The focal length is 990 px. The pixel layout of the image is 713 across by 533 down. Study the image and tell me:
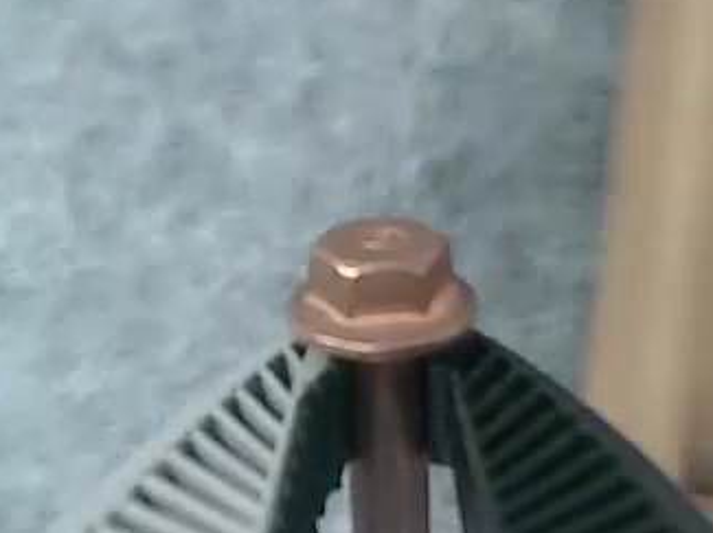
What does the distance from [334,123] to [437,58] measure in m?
0.023

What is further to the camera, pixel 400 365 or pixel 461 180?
pixel 461 180

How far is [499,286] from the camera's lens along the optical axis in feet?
0.602

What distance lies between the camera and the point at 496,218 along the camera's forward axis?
0.603ft

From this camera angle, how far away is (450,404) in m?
0.109

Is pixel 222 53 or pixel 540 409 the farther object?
pixel 222 53

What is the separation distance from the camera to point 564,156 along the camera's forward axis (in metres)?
0.185

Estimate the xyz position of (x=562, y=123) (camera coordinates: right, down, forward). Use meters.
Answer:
(0.039, -0.027, 0.185)

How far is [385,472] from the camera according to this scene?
116 millimetres

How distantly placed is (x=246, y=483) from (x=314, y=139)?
100 mm

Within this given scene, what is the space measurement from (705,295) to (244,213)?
88 mm

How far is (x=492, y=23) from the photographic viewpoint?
18.6cm

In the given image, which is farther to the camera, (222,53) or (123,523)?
(222,53)

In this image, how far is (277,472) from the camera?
0.097m

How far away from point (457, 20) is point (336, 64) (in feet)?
0.080

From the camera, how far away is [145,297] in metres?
0.184

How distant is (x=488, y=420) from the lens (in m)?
0.105

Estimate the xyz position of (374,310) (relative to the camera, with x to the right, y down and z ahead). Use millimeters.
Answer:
(2, 5, 109)

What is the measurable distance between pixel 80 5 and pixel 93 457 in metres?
0.082

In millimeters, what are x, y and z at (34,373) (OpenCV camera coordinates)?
(-57, 19, 184)

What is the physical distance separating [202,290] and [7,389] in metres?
0.038
